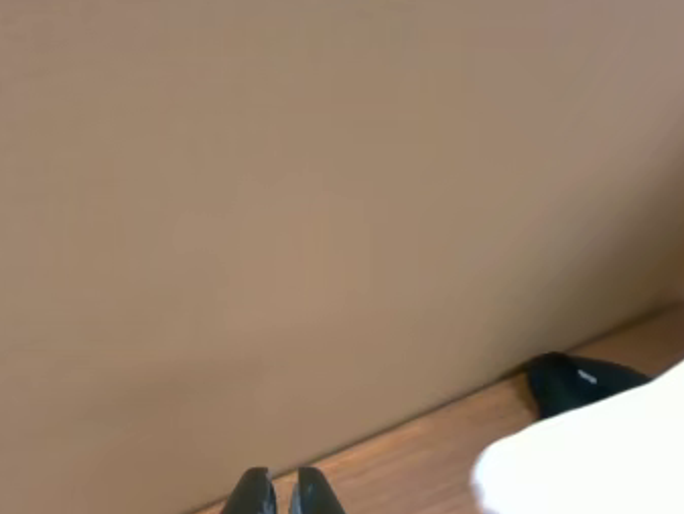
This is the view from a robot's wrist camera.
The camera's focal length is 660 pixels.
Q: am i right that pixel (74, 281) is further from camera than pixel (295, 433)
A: No.
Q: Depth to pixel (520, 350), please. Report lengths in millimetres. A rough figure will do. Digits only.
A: 826
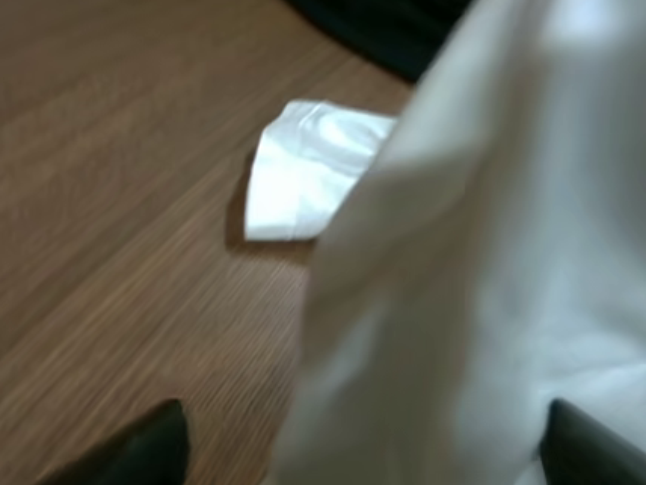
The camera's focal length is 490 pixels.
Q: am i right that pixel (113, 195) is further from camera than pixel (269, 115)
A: No.
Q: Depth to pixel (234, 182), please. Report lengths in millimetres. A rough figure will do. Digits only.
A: 297
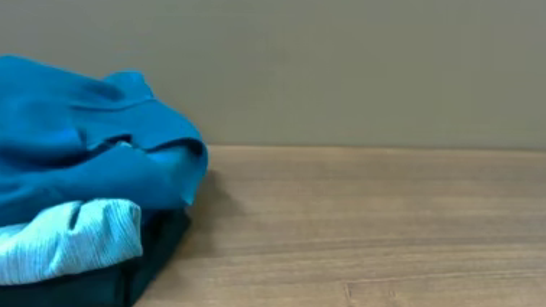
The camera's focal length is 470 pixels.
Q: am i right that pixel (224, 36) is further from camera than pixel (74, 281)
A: Yes.
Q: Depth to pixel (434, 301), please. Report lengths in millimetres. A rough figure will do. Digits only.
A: 355
